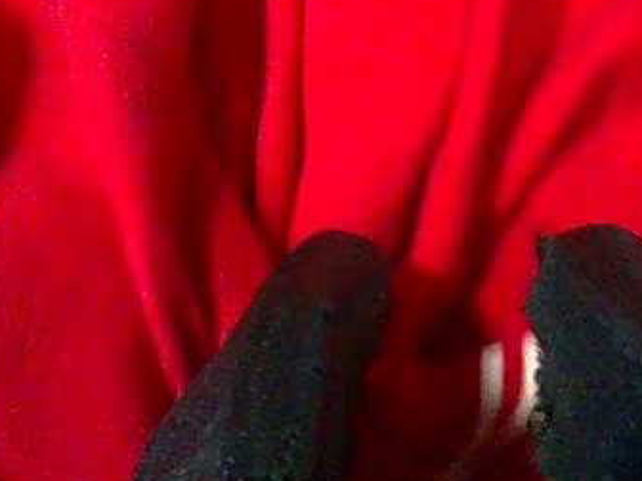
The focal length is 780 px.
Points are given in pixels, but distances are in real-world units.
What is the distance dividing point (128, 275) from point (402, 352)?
38mm

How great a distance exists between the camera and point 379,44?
0.111 metres

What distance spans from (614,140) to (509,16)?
0.082 ft

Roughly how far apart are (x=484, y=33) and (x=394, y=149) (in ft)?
0.070

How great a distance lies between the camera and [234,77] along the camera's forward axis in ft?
0.377

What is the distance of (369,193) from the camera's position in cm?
10.8

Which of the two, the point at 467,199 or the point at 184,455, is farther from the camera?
the point at 467,199

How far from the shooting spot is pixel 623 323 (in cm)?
7.3

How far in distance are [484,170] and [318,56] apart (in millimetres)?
30

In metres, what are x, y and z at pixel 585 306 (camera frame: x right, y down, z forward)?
(0.028, 0.007, 0.079)

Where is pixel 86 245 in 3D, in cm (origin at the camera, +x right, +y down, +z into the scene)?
(-3.1, 0.1, 10.5)

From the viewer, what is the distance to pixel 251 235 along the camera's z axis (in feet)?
0.363

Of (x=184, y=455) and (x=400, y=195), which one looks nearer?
(x=184, y=455)

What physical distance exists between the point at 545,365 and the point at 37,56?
0.083 metres

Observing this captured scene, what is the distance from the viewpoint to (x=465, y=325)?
111mm

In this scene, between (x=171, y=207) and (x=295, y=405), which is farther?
(x=171, y=207)

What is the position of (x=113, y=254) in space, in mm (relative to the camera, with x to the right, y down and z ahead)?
(-27, 2, 105)

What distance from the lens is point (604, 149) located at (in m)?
0.112

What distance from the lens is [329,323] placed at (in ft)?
0.261

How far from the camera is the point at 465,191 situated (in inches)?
4.31

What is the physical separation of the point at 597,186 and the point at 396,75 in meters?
0.035
